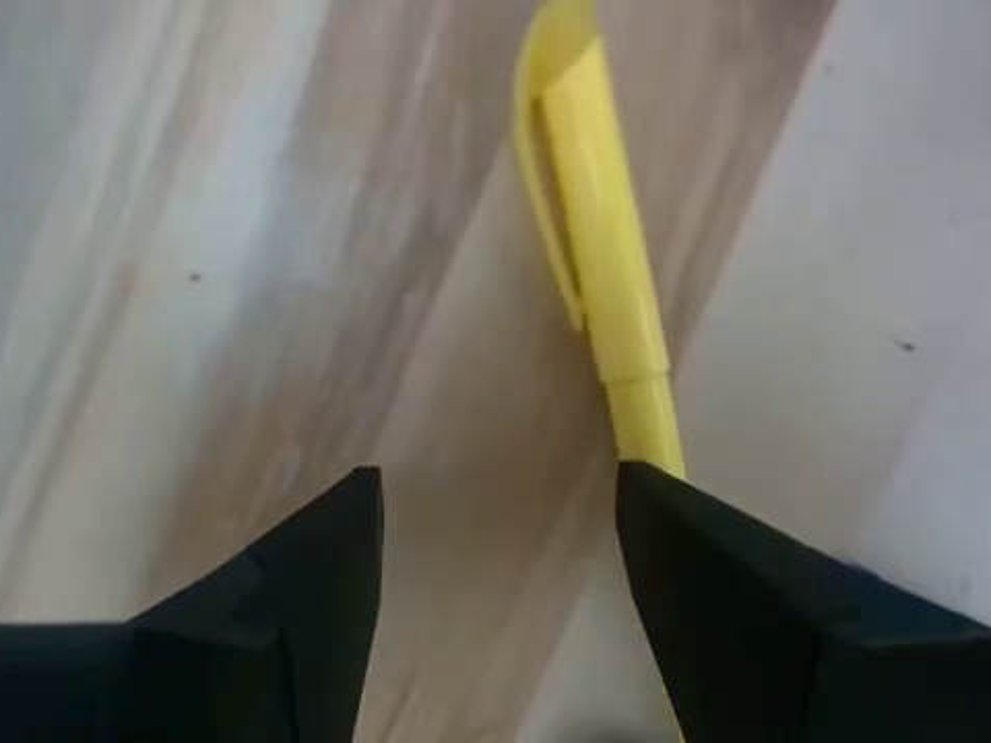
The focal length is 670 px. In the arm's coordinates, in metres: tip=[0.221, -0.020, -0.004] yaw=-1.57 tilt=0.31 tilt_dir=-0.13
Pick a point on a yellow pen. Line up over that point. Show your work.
Yellow pen: pixel (562, 79)
Where the gripper would land: (493, 484)
Gap right in the picture ~ 0.010 m
Gap up in the picture ~ 0.067 m
Picture right, in the arm's axes = (cos(yaw), sin(yaw)) = (cos(-1.57), sin(-1.57)) = (0.001, -1.000)
Picture up, in the arm's axes = (-sin(yaw), cos(yaw)) = (1.000, 0.001)
Move = gap right * picture right + gap up * picture up = 0.010 * (0.001, -1.000) + 0.067 * (1.000, 0.001) = (0.067, -0.010) m
New position = tip + move = (0.221, -0.020) + (0.067, -0.010) = (0.288, -0.030) m
Length of the move = sqrt(0.067**2 + (-0.010)**2) = 0.068 m
Lined up already (within 0.02 m)? 0.068 >= 0.02, so no
